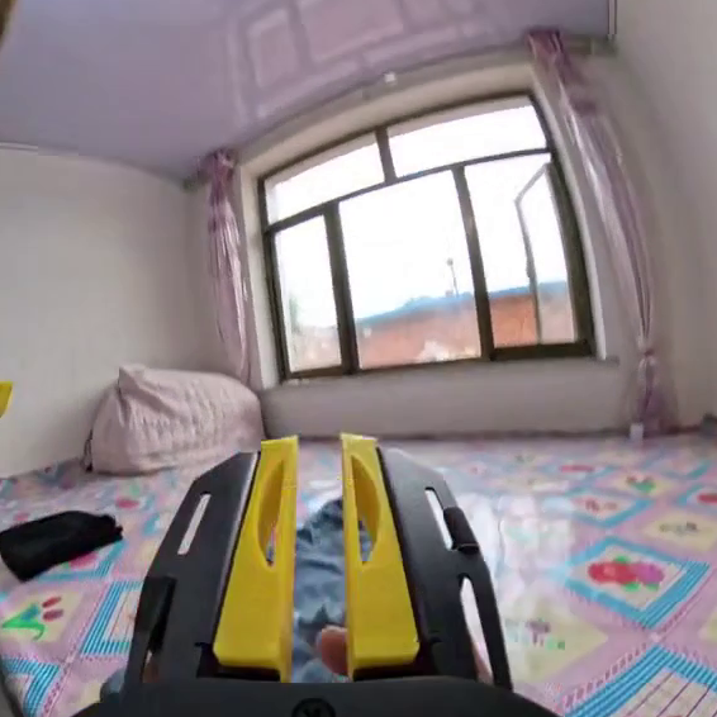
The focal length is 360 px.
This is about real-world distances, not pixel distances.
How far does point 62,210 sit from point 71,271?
0.440 meters

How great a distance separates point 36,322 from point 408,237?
8.039 ft

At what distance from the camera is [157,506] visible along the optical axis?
1.125 meters

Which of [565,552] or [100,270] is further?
[100,270]

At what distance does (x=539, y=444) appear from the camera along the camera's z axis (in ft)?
5.673

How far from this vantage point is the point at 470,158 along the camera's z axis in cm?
234.3

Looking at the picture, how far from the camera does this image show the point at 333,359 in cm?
266.2

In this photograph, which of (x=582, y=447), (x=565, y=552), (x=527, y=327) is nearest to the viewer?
(x=565, y=552)

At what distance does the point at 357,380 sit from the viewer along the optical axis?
2354mm

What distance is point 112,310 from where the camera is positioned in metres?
2.090

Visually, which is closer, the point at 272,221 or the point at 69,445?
the point at 69,445

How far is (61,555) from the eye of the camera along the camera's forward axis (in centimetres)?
63.6

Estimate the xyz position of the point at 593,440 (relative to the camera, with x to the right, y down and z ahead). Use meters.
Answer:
(1.296, 0.368, 1.709)

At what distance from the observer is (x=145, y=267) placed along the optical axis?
2342mm

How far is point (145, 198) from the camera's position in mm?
2388

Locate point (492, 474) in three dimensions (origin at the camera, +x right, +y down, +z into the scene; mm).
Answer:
(525, 422, 1287)

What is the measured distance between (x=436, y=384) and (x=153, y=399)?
66.21 inches

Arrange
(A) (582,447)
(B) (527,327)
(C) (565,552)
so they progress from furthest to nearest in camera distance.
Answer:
(B) (527,327)
(A) (582,447)
(C) (565,552)

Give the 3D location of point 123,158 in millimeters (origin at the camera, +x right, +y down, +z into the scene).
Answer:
(-1670, -1621, 2201)

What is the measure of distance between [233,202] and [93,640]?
2.892 m

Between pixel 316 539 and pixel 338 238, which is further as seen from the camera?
pixel 338 238

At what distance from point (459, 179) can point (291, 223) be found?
127.2cm

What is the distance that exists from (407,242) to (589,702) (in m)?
2.549
